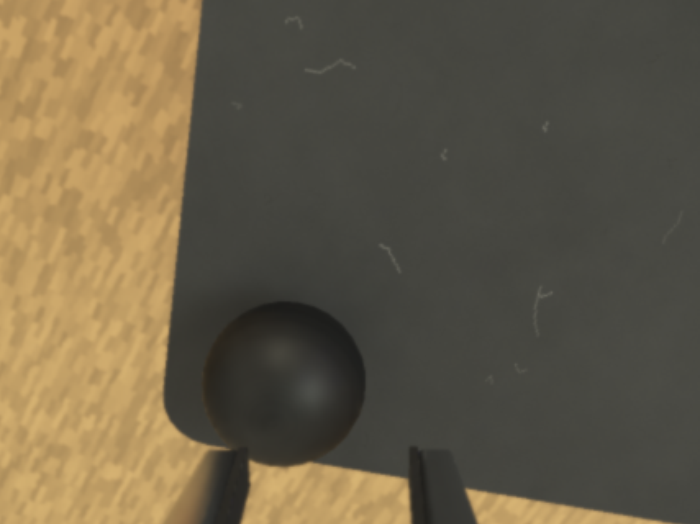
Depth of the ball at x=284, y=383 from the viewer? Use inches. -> 6.3 inches
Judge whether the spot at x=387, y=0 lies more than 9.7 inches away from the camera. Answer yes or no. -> No
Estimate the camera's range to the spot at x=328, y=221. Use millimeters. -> 186 millimeters
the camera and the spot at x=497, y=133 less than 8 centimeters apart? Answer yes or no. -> No
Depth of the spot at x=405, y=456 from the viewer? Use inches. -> 8.1 inches
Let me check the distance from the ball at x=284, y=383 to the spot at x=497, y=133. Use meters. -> 0.079 meters
